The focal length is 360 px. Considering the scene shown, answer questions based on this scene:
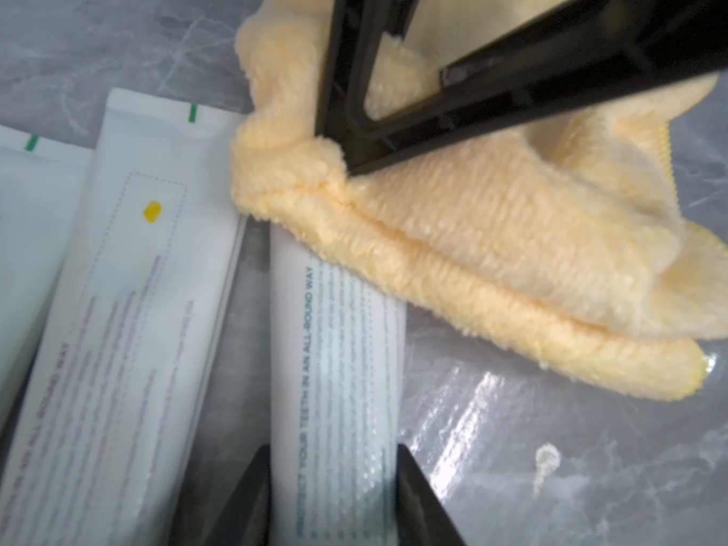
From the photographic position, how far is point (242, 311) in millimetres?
104

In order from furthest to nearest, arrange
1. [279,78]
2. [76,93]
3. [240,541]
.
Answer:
[76,93], [279,78], [240,541]

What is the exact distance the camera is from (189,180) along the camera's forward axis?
105 millimetres

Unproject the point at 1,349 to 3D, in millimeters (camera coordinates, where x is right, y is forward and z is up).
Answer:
(-94, 86, -18)

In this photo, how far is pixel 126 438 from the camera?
86 mm

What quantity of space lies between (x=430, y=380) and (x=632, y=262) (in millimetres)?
58

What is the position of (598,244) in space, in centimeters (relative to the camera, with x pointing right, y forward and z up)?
(5.2, 8.4, 0.6)

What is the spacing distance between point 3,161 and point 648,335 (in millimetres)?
178

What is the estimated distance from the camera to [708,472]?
125 mm

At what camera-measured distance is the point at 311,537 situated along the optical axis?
0.076 meters

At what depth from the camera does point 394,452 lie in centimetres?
8.6

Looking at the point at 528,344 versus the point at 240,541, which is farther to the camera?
the point at 528,344

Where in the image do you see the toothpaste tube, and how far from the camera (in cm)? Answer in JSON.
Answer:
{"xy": [332, 389], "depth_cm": 8.5}

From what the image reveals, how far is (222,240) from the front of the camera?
10.2 cm

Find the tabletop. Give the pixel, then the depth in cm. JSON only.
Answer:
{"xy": [611, 474], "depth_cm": 11.8}

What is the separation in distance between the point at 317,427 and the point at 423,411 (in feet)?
0.131

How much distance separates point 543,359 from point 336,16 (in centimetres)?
8.9

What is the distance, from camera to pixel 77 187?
0.324 feet

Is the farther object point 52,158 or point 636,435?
point 636,435
